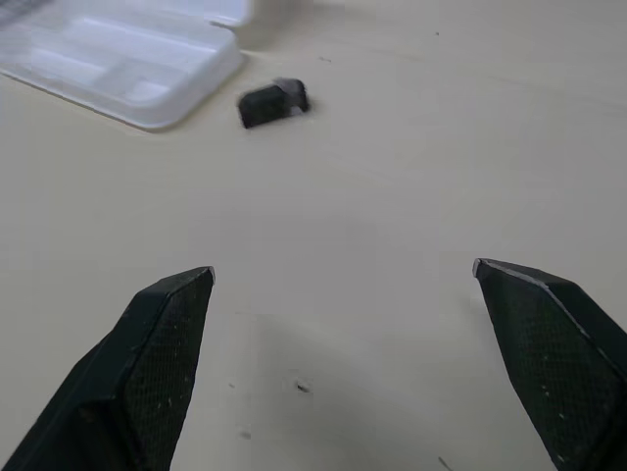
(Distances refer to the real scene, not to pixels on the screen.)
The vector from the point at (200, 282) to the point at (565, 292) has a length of 78 mm.
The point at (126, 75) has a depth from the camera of 249 mm.
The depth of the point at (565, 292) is 72 mm.
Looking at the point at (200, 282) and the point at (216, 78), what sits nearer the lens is the point at (200, 282).
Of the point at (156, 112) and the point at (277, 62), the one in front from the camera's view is the point at (156, 112).
